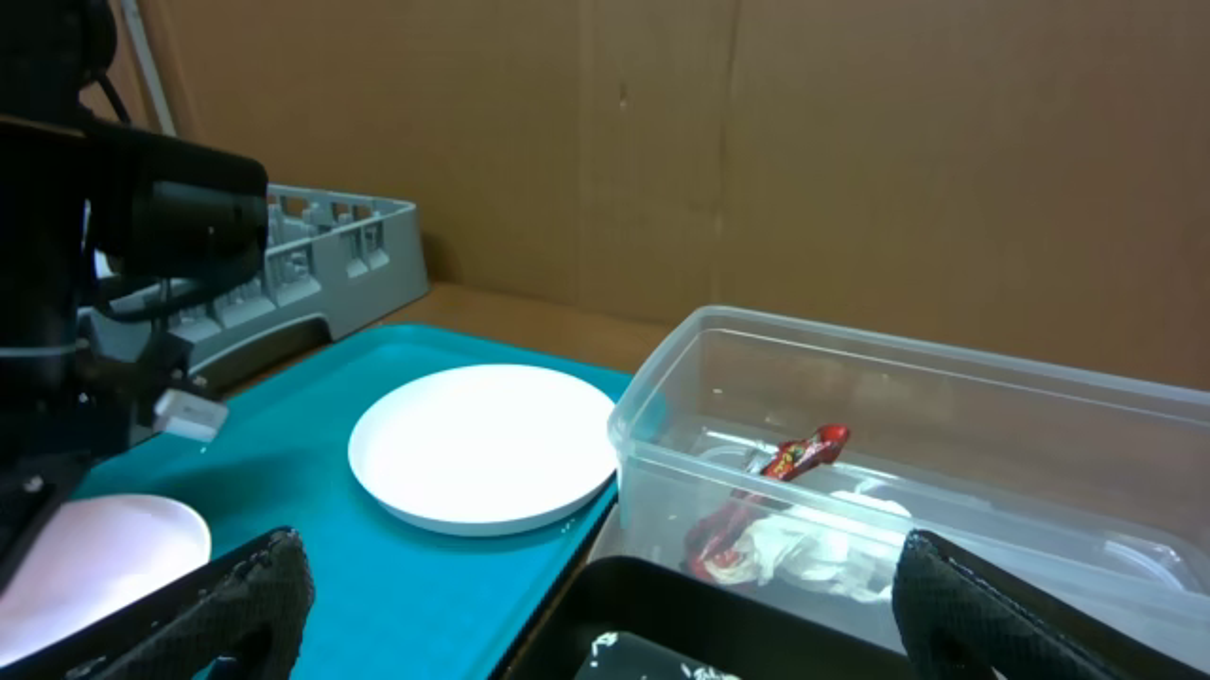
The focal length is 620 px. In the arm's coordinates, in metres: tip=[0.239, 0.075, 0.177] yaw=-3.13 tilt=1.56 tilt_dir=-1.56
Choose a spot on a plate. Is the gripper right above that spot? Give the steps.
Plate: pixel (481, 450)
Spot straight below the gripper: below the image
Offset right in the image ≈ -0.078 m
Offset up in the image ≈ 0.278 m
Image right, in the arm's axes = (cos(yaw), sin(yaw)) = (cos(-3.13), sin(-3.13)) = (-1.000, -0.012)
Image up, in the arm's axes = (-sin(yaw), cos(yaw)) = (0.012, -1.000)
Move = offset right × image right + offset up × image up = -0.078 × (-1.000, -0.012) + 0.278 × (0.012, -1.000) = (0.081, -0.277) m
Target = tip + move = (0.239, 0.075) + (0.081, -0.277) = (0.320, -0.202) m
Distance to move = √(0.081² + (-0.277)²) = 0.289 m
Lined up (within 0.02 m)? 0.289 ≥ 0.02, so no
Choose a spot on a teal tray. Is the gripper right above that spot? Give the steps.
Teal tray: pixel (426, 595)
Spot straight below the gripper: below the image
Offset right in the image ≈ -0.084 m
Offset up in the image ≈ 0.157 m
Image right, in the arm's axes = (cos(yaw), sin(yaw)) = (cos(-3.13), sin(-3.13)) = (-1.000, -0.012)
Image up, in the arm's axes = (-sin(yaw), cos(yaw)) = (0.012, -1.000)
Move = offset right × image right + offset up × image up = -0.084 × (-1.000, -0.012) + 0.157 × (0.012, -1.000) = (0.086, -0.156) m
Target = tip + move = (0.239, 0.075) + (0.086, -0.156) = (0.325, -0.081) m
Distance to move = √(0.086² + (-0.156)²) = 0.178 m
Lined up (within 0.02 m)? 0.178 ≥ 0.02, so no
